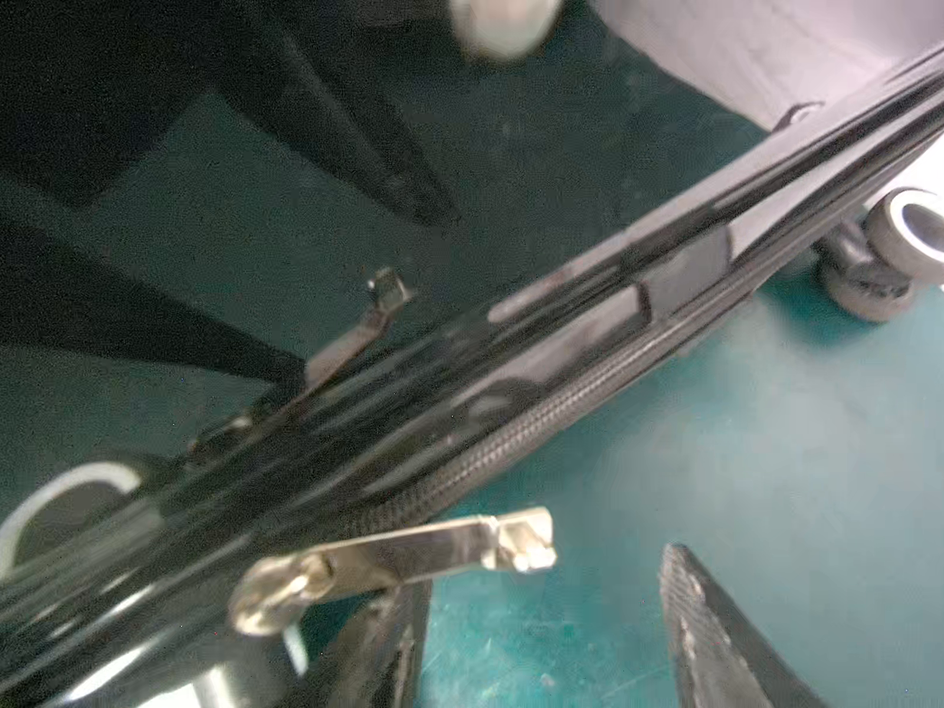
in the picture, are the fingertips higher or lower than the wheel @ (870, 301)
The fingertips are lower in the picture.

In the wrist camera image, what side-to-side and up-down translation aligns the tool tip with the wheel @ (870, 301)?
Approximately 8.3 inches right and 0.2 inches up.

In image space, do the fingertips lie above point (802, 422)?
No.

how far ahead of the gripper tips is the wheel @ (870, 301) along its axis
Looks like 6.8 inches.

